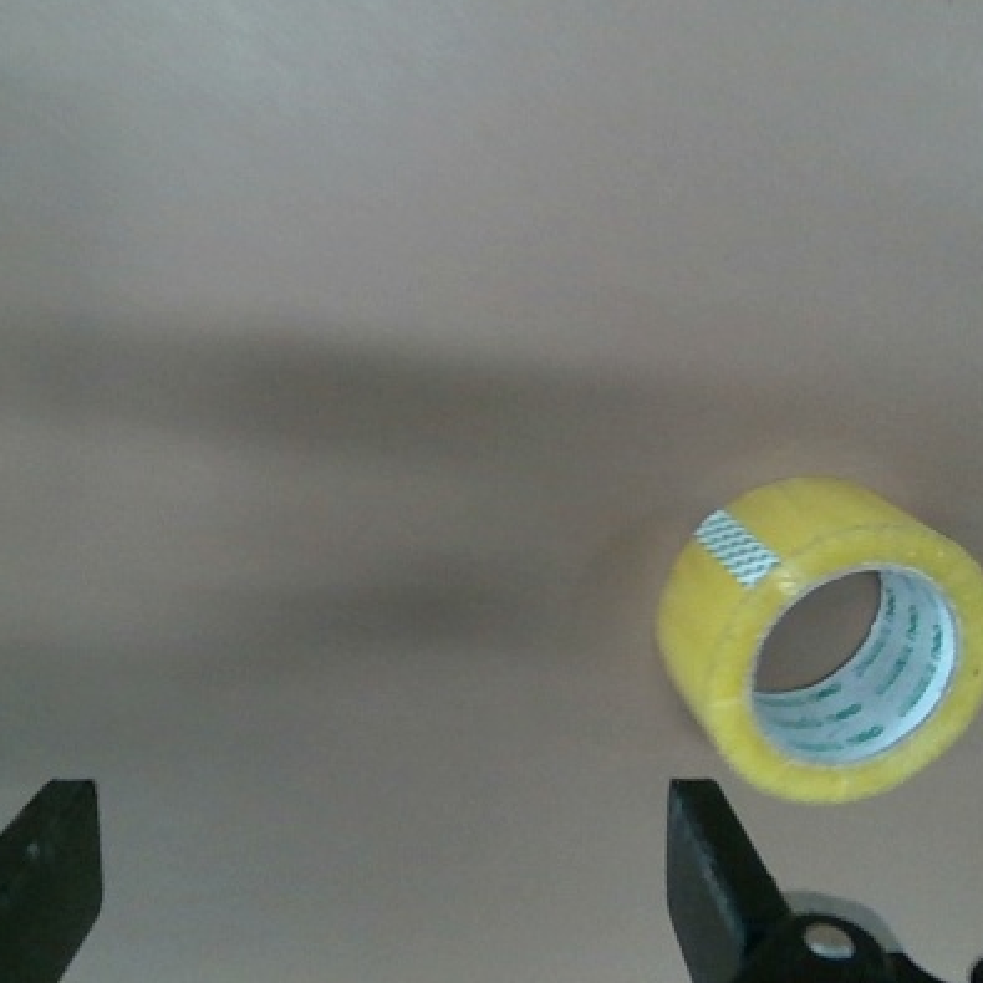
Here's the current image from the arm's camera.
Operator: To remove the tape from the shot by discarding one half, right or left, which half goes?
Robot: Right.
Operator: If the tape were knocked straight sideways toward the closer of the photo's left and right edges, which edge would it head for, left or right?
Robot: Right.
